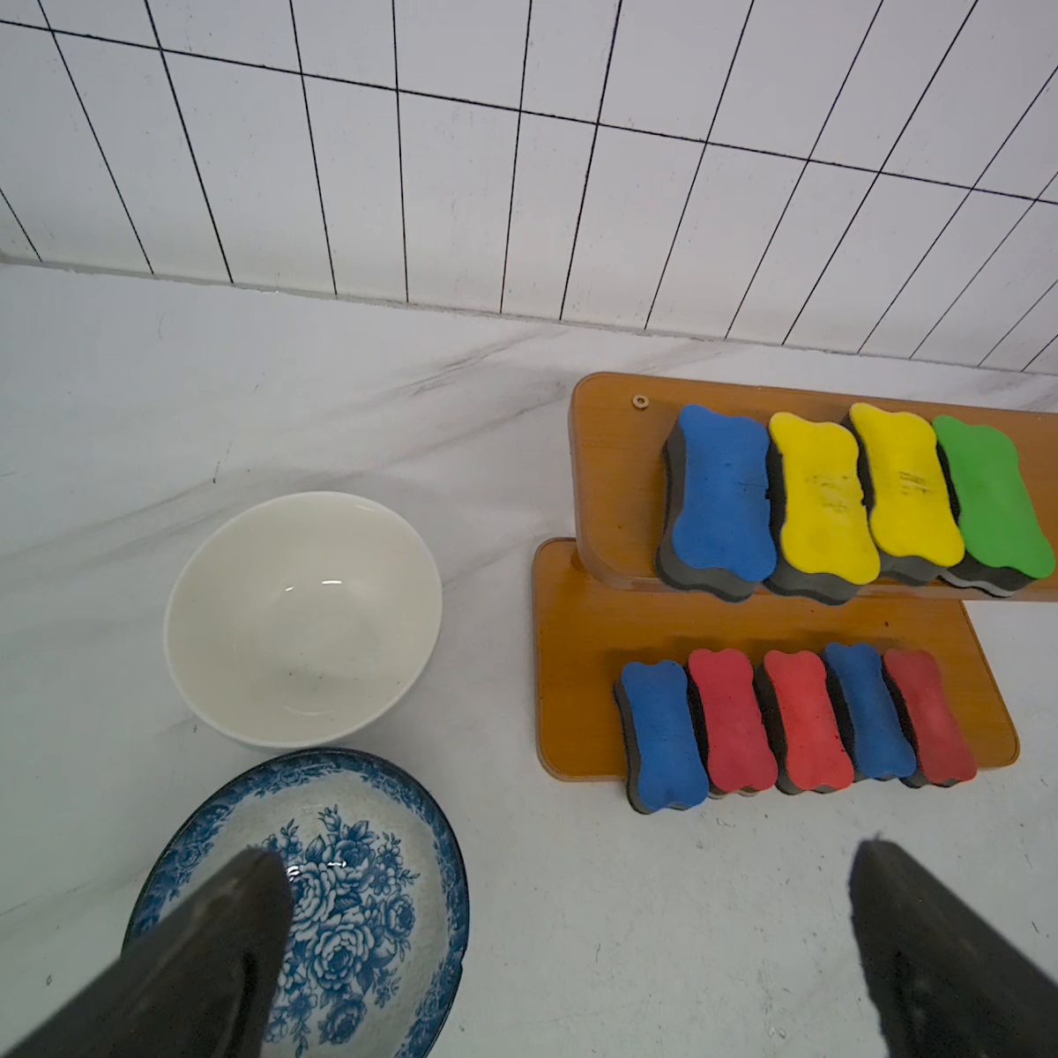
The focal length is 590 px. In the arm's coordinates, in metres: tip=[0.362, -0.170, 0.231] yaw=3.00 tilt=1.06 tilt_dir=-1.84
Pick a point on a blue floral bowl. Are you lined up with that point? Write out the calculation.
Blue floral bowl: pixel (445, 852)
Going straight down, the gripper lands at: (466, 912)
Offset right in the picture ≈ -0.010 m
Offset up in the picture ≈ 0.019 m
Picture right, in the arm's axes = (cos(yaw), sin(yaw)) = (cos(3.00), sin(3.00)) = (-0.990, 0.141)
Picture up, in the arm's axes = (-sin(yaw), cos(yaw)) = (-0.141, -0.990)
Move = offset right · picture right + offset up · picture up = -0.010 · (-0.990, 0.141) + 0.019 · (-0.141, -0.990) = (0.007, -0.020) m
Goal = tip + move = (0.362, -0.170) + (0.007, -0.020) = (0.369, -0.190) m
Length of the move = √(0.007² + (-0.020)²) = 0.021 m
Lined up (within 0.02 m)? 0.021 ≥ 0.02, so no
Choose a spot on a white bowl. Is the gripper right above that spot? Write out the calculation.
White bowl: pixel (226, 569)
Going straight down, the gripper lands at: (466, 912)
Offset right in the picture ≈ -0.124 m
Offset up in the picture ≈ 0.132 m
Picture right, in the arm's axes = (cos(yaw), sin(yaw)) = (cos(3.00), sin(3.00)) = (-0.990, 0.141)
Picture up, in the arm's axes = (-sin(yaw), cos(yaw)) = (-0.141, -0.990)
Move = offset right · picture right + offset up · picture up = -0.124 · (-0.990, 0.141) + 0.132 · (-0.141, -0.990) = (0.104, -0.148) m
Goal = tip + move = (0.362, -0.170) + (0.104, -0.148) = (0.466, -0.318) m
Length of the move = √(0.104² + (-0.148)²) = 0.181 m
Lined up (within 0.02 m)? 0.181 ≥ 0.02, so no
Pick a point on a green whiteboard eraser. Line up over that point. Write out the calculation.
Green whiteboard eraser: pixel (990, 499)
Going straight down, the gripper lands at: (466, 912)
Offset right in the picture ≈ 0.186 m
Offset up in the picture ≈ 0.127 m
Picture right, in the arm's axes = (cos(yaw), sin(yaw)) = (cos(3.00), sin(3.00)) = (-0.990, 0.141)
Picture up, in the arm's axes = (-sin(yaw), cos(yaw)) = (-0.141, -0.990)
Move = offset right · picture right + offset up · picture up = 0.186 · (-0.990, 0.141) + 0.127 · (-0.141, -0.990) = (-0.202, -0.100) m
Goal = tip + move = (0.362, -0.170) + (-0.202, -0.100) = (0.160, -0.270) m
Length of the move = √((-0.202)² + (-0.100)²) = 0.225 m
Lined up already (within 0.02 m)? 0.225 ≥ 0.02, so no
